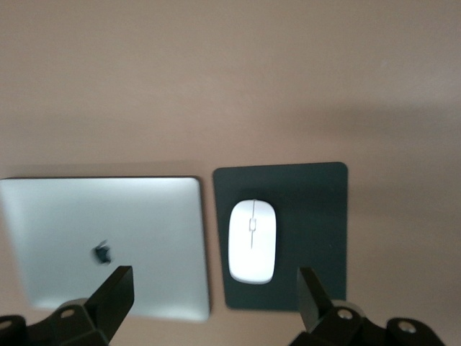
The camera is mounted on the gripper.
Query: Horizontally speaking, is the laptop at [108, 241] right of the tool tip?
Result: no
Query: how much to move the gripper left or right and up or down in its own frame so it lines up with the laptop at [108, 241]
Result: left: 165 millimeters, then down: 50 millimeters
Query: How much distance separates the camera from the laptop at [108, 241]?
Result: ~391 millimeters
